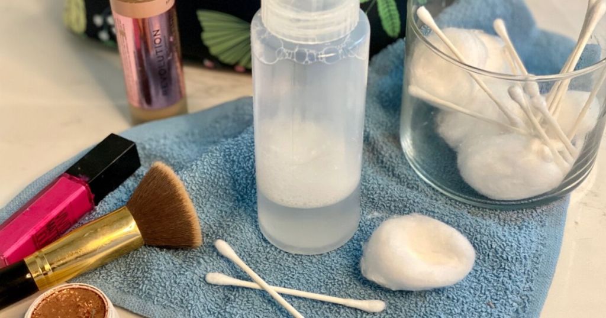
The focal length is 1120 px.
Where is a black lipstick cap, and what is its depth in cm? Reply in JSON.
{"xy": [106, 165], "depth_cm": 50.5}
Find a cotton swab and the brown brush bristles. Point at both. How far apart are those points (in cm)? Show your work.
Cotton swab: pixel (298, 293), depth ≈ 46.2 cm
Brown brush bristles: pixel (165, 210), depth ≈ 47.1 cm
Difference across the image ≈ 6.5 cm
Depth difference = 47.1 − 46.2 = 0.9 cm
Distance = √(difference across the image² + depth difference²) = √(6.5² + 0.9²) = 6.6 cm
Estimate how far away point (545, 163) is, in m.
0.482
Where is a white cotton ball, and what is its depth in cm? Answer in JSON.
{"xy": [417, 253], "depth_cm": 46.0}
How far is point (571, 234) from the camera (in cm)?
50.3
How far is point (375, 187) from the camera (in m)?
0.516
